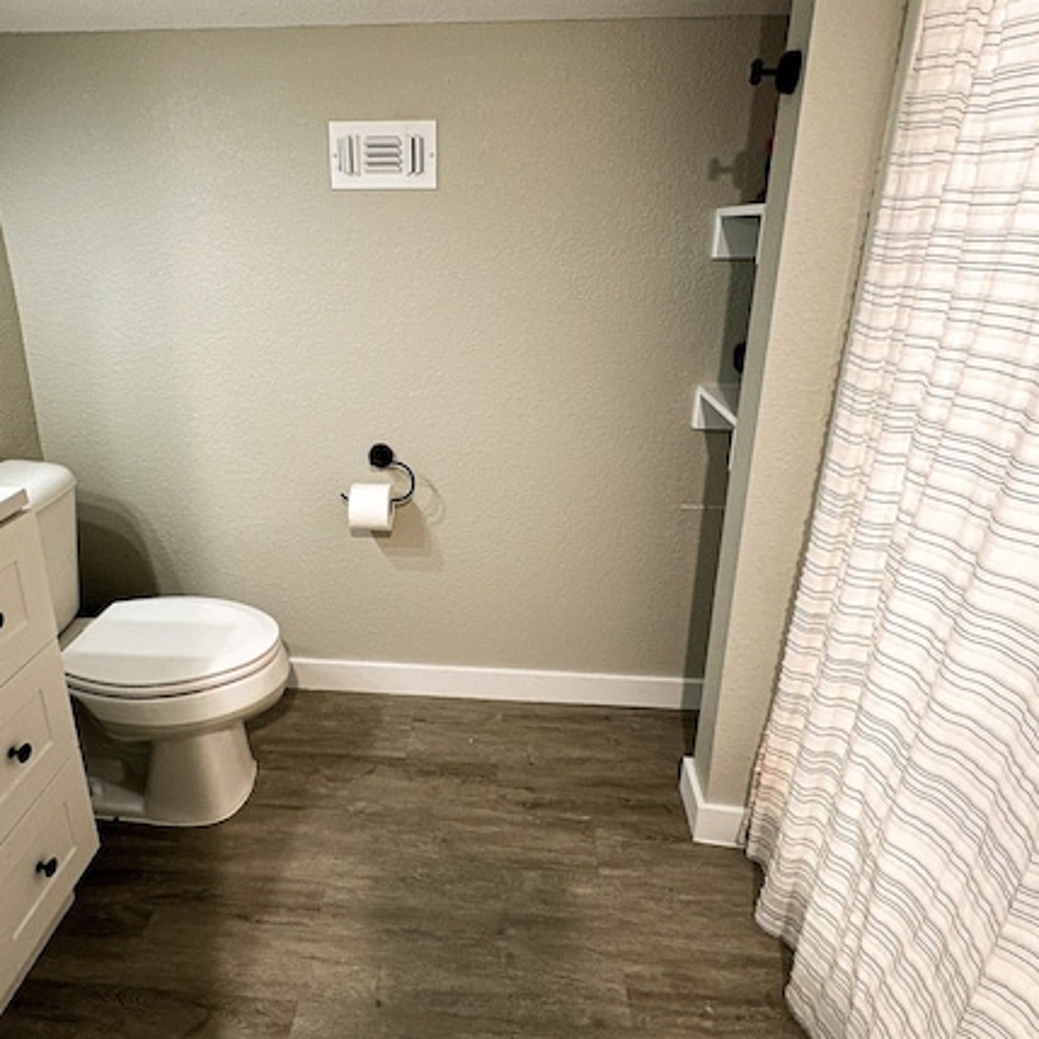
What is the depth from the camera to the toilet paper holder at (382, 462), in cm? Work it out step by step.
Edges: (341, 494), (415, 494)
Physical span across the view ≈ 20.6 cm
Apparent span = 415 − 341 = 74 px
Focal length ≈ 690 px
Distance = focal length × physical span ÷ apparent span = 690 × 20.6 ÷ 74 = 192.1 cm
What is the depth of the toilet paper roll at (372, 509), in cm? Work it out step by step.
Edges: (370, 483), (370, 534)
Physical span across the view ≈ 14.0 cm
Apparent span = 534 − 483 = 51 px
Distance = focal length × physical span ÷ apparent span = 690 × 14.0 ÷ 51 = 189.4 cm
